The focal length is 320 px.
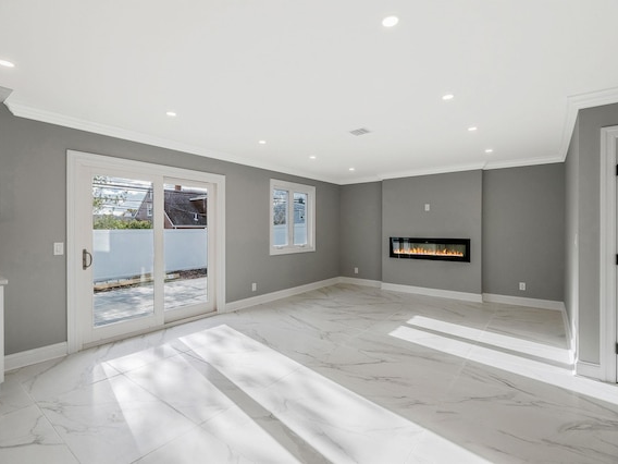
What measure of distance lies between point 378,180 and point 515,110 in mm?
4052

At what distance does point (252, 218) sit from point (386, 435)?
4.12 meters

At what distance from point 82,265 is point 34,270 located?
415 mm

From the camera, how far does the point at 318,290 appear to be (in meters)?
6.96

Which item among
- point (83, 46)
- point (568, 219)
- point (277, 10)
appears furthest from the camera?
point (568, 219)

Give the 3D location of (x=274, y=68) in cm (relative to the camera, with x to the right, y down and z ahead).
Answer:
(-26, -123, 240)

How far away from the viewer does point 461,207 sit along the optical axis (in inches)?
239

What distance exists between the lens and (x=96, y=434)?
211 centimetres

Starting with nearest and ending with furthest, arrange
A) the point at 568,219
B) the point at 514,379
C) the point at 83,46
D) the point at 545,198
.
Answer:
the point at 83,46, the point at 514,379, the point at 568,219, the point at 545,198

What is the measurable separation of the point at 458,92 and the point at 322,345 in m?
2.94

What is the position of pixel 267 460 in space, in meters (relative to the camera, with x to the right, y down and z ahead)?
(-0.25, 1.34, 1.89)

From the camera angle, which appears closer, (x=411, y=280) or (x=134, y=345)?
(x=134, y=345)

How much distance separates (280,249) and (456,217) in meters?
3.43

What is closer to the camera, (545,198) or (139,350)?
(139,350)

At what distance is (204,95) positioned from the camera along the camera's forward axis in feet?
9.46

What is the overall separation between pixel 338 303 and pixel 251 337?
2.20m

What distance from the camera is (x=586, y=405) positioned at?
250 centimetres

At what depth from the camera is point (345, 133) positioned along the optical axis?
4021mm

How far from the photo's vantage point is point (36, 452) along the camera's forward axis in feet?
6.37

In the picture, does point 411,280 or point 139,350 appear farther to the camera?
point 411,280

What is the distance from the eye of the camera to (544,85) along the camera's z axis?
270 centimetres

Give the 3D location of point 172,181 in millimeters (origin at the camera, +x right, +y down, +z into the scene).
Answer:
(-1908, -707, 4457)

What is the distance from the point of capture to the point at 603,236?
9.43 feet
